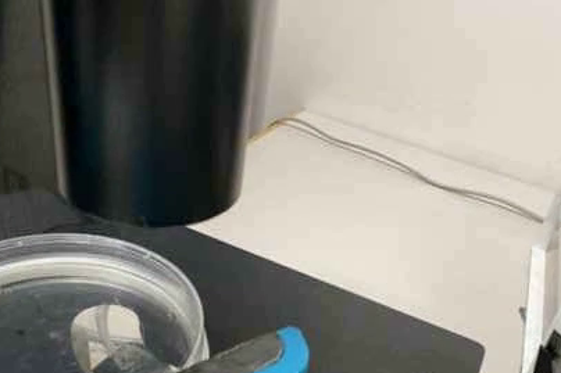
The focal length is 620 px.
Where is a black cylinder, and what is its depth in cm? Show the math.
Position in the image: (154, 4)
Edges: (59, 76), (247, 76)
Apparent size = 247 - 59 = 188 px
Actual size ~ 3.9 cm
Depth = focal length * actual size / apparent size = 620 * 3.9 / 188 = 12.9 cm
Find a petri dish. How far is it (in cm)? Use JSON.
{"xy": [31, 329], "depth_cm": 20.5}
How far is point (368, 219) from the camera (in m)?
0.679
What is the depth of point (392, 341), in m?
0.244
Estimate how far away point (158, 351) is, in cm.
20.6
